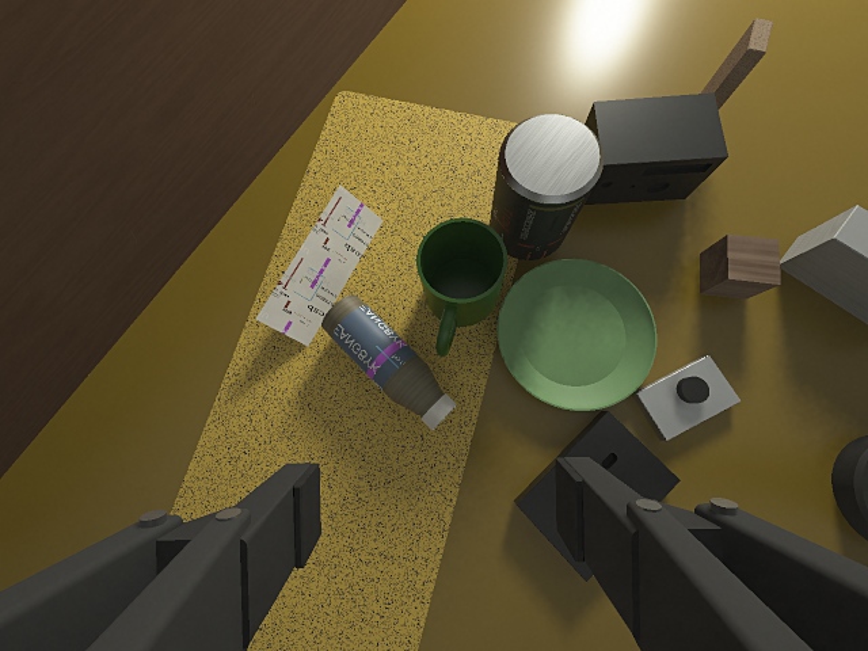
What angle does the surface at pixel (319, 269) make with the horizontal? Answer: about 44 deg
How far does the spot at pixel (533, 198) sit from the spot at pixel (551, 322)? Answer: about 13 centimetres
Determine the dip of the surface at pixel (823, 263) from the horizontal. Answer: about 90 deg
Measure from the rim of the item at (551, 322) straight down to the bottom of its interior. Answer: about 1 centimetre
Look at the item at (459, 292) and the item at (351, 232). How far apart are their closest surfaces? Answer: about 7 centimetres
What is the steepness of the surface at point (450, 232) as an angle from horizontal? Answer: about 90 deg
